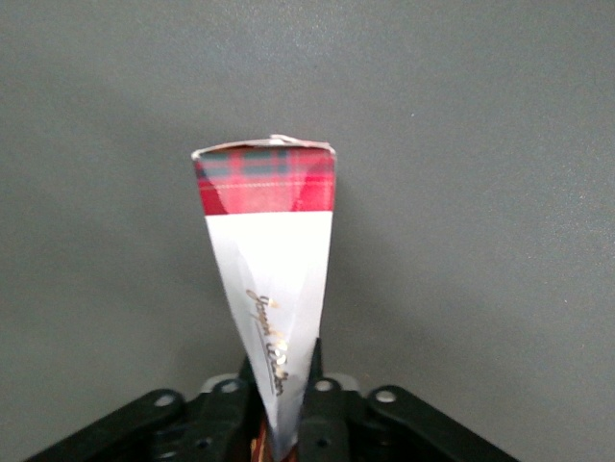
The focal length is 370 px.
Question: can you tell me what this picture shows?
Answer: a black gripper at the bottom and a white carton with a red plaid band and shiny cursive writing, against a plain grey surface.

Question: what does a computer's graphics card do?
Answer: it handles drawing images and video so they can be shown on the screen.

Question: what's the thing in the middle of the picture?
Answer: a white box with a red tartan end

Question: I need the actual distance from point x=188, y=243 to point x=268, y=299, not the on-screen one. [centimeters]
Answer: ~12.2 cm.

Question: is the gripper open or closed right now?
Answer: it's closed around the item between its fingers.

